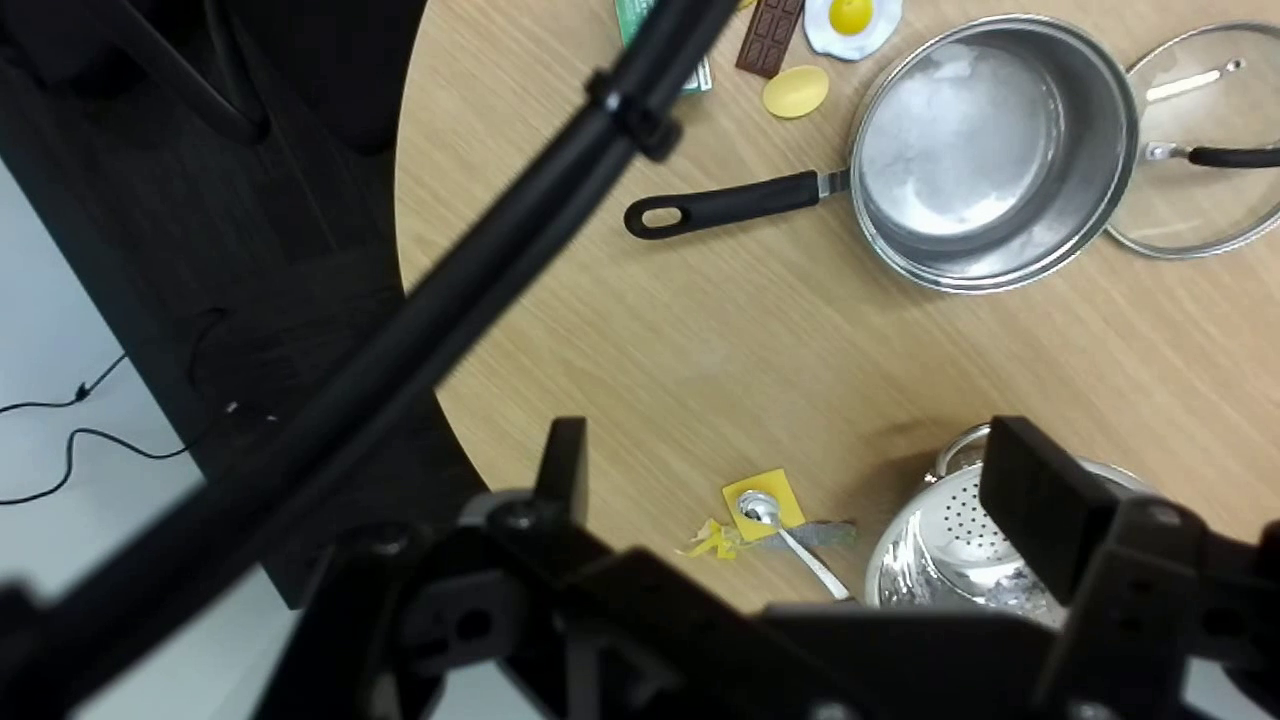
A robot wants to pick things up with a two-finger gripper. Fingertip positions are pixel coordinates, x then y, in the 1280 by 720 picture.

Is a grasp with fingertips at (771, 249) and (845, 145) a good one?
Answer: No

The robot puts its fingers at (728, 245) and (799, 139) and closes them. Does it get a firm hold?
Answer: Yes

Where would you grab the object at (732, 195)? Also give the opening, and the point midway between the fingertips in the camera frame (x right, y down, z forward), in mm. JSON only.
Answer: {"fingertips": [[716, 169], [728, 233]], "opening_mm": 45, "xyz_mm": [53, -111, 508]}

